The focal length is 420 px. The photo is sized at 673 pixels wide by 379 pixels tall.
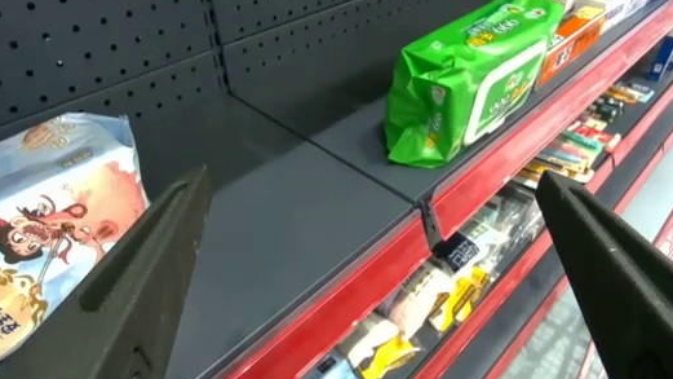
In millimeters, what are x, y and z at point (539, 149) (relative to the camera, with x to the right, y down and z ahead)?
(229, -45, 474)

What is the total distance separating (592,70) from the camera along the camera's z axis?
1.787ft

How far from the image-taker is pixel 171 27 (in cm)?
47.2

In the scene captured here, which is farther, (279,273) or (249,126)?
(249,126)

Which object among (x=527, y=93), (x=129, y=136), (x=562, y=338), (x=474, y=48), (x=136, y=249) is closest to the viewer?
(x=136, y=249)

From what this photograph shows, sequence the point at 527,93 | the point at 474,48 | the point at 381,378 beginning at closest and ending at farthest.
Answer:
the point at 474,48
the point at 527,93
the point at 381,378

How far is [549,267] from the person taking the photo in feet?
4.167

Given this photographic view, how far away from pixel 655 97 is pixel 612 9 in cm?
88.8

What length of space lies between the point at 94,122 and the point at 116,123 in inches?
0.62

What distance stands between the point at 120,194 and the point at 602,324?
0.907 ft

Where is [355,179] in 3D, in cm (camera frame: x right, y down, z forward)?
(1.8, -0.9, 39.6)

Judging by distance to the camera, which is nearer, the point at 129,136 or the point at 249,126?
the point at 129,136

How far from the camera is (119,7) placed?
43.2 centimetres

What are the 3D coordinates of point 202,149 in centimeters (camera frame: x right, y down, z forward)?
(-14.2, -4.2, 45.5)

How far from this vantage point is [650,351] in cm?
7.8

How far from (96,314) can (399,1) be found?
71.7 cm

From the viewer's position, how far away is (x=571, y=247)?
107mm

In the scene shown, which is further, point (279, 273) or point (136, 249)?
point (279, 273)

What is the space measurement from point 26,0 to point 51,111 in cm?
10.1

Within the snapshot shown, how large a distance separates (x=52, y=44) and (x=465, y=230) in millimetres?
651

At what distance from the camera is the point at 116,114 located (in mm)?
473

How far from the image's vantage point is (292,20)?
573 mm

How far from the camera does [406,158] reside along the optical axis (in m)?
0.393
